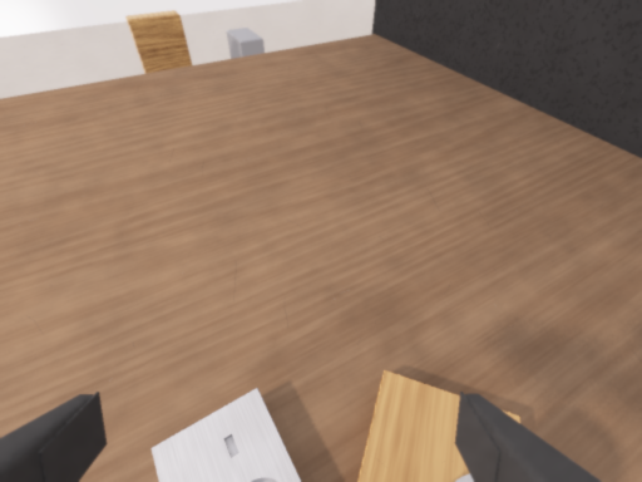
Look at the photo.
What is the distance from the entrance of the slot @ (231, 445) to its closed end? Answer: 4 mm.
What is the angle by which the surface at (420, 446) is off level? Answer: 0°.
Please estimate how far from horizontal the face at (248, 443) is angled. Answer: 0°.
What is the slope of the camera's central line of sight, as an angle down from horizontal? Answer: 46°.
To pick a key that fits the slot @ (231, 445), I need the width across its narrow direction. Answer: 6 mm.
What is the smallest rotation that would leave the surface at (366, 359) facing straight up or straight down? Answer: 0°.
